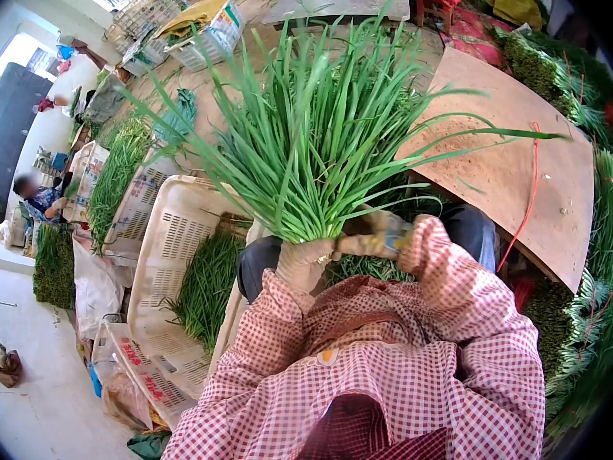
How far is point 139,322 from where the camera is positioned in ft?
2.37

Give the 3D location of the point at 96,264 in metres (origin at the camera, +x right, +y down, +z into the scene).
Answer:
(-1.382, 0.241, 1.082)

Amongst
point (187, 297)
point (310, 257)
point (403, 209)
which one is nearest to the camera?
point (310, 257)

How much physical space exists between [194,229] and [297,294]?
76.5 cm

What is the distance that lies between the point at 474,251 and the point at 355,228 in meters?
0.22

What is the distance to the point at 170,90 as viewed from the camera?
4.745 feet

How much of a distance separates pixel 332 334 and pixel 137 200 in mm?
1060

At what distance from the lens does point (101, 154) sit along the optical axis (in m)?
1.24

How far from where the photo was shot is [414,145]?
1.455 feet

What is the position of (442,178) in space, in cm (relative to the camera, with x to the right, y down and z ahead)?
(28.1, -10.2, 41.5)

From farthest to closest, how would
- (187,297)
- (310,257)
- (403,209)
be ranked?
(187,297) > (403,209) > (310,257)

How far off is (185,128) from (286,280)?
1324 millimetres

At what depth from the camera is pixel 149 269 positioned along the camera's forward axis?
0.76 m

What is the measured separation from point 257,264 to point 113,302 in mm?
1253

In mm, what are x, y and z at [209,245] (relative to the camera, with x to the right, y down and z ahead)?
(-424, 69, 969)

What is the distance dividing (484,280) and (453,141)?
0.32 metres

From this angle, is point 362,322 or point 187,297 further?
point 187,297

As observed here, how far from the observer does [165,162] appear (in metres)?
0.92

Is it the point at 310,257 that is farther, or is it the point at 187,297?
the point at 187,297

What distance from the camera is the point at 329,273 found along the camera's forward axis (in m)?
0.84

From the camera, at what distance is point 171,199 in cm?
77.9

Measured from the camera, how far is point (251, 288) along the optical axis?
469 mm
